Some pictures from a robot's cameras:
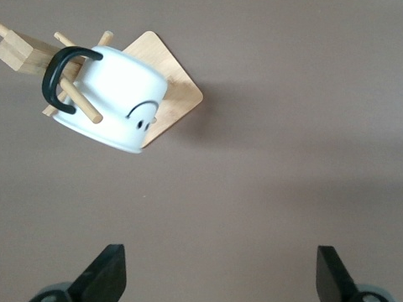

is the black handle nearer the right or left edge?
left
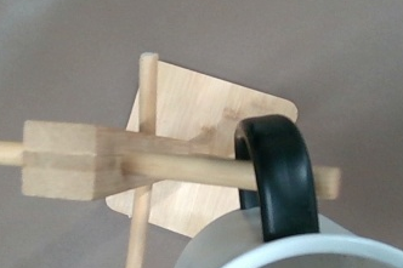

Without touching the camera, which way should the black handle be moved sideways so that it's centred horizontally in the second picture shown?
left
